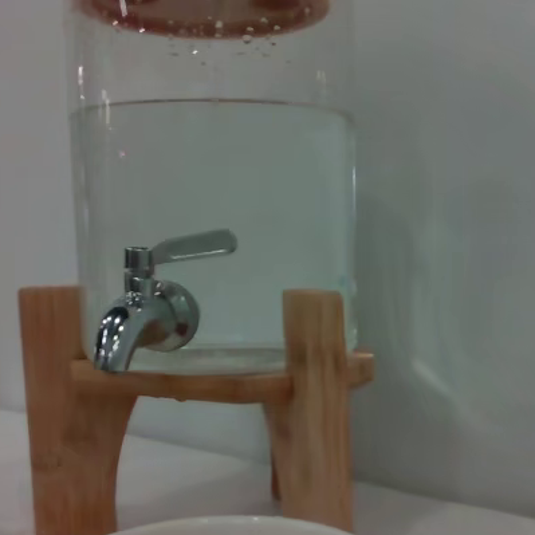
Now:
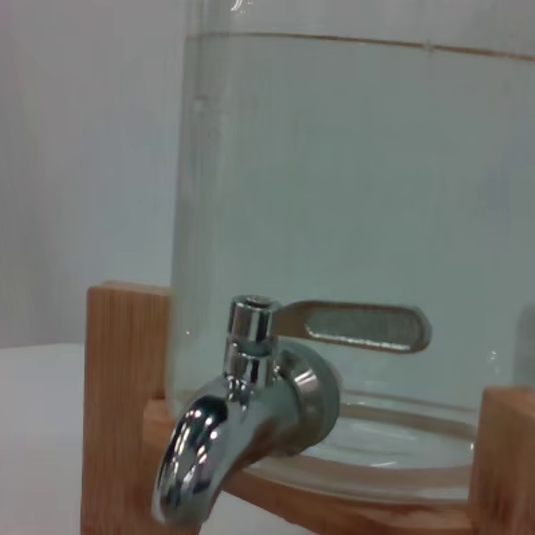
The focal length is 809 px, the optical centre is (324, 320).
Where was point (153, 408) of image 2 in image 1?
[76, 363]
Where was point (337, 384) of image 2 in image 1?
[196, 306]
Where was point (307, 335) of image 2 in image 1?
[171, 259]
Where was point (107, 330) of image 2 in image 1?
[36, 318]
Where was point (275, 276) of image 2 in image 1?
[148, 242]
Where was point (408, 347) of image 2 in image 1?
[225, 251]
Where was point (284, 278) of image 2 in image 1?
[153, 241]
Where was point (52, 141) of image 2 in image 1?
out of view
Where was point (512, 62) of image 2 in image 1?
[265, 104]
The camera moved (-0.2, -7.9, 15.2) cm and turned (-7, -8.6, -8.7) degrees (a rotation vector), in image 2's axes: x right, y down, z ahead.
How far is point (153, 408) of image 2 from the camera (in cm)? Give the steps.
Match in image 1: (76, 363)
Lens distortion: small
With the camera's turn undone = (76, 363) rotated by (7, 8.6, 8.7) degrees = (207, 237)
Disparity in y = 237 - 408 = -171 px
Pixels from centre = 237 - 320 = -83 px
Depth = (focal length * move down - pixels from centre * move ahead) / disparity = (809 * (-7.9) - (-83) * 15.2) / (-171) = (-6391.1 - (-1261.6)) / (-171) = -5129.5 / (-171) = 30.0 cm
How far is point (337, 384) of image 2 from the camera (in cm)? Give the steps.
Match in image 1: (196, 306)
Lens distortion: small
With the camera's turn undone = (196, 306) rotated by (7, 8.6, 8.7) degrees = (329, 197)
Disparity in y = 197 - 384 = -187 px
Pixels from centre = 197 - 320 = -123 px
Depth = (focal length * move down - pixels from centre * move ahead) / disparity = (809 * (-7.9) - (-123) * 15.2) / (-187) = (-6391.1 - (-1869.6)) / (-187) = -4521.5 / (-187) = 24.2 cm
